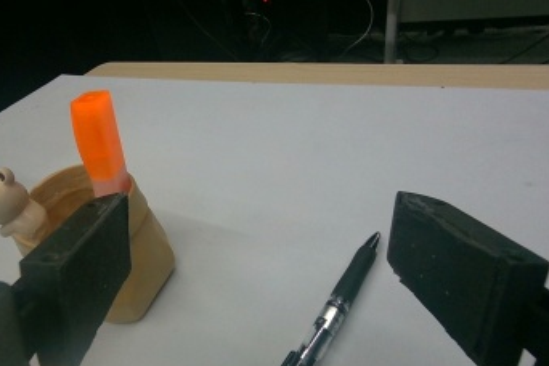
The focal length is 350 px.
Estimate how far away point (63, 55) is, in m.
1.433
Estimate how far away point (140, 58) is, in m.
1.560
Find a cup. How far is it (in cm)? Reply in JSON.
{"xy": [146, 257], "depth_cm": 20.2}
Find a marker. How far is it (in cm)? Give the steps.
Position in the image: (97, 143)
Edge pixels: (78, 148), (119, 139)
Span in the image = √((119 - 78)² + (148 - 139)²) = 42 px
Real span ≈ 2.0 cm
Depth = focal length · real span / span in the image = 350 · 2.0 / 42 = 16.7 cm
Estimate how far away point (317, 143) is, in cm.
30.4
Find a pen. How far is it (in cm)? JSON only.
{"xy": [337, 309], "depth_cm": 18.2}
